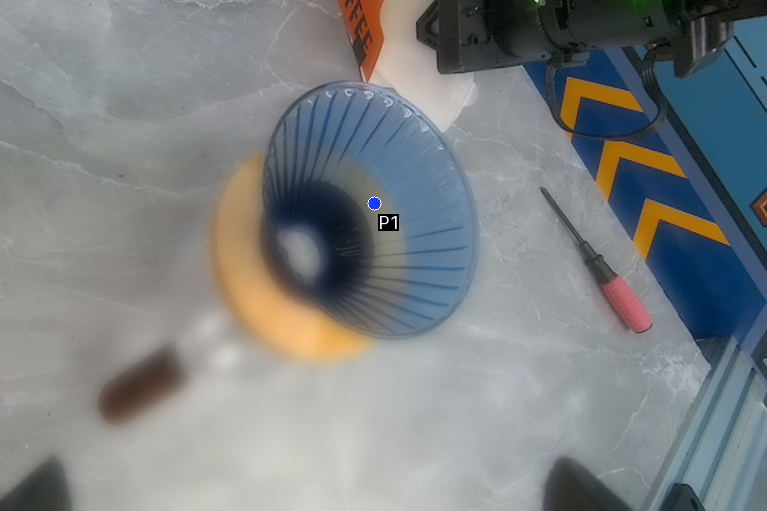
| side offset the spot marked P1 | 3.3 cm right |
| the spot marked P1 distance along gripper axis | 14.7 cm |
